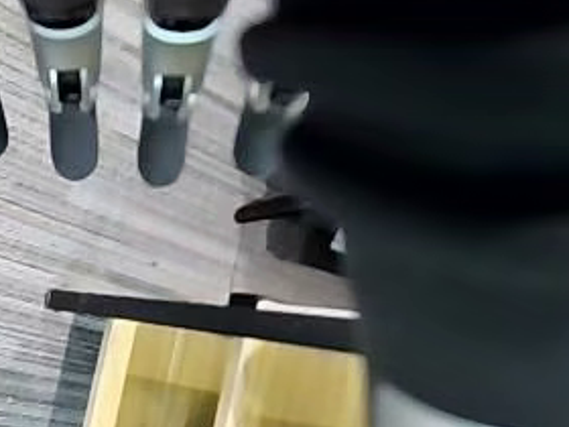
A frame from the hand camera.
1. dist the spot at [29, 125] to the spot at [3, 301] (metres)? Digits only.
0.201
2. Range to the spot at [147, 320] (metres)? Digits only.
0.565
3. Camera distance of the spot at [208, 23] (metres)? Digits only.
0.124
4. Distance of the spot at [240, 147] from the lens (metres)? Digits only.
0.156
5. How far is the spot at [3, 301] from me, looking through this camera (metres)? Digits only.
0.655
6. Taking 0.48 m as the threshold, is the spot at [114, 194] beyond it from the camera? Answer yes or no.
yes
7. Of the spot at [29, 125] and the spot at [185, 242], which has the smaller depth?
spot at [29, 125]
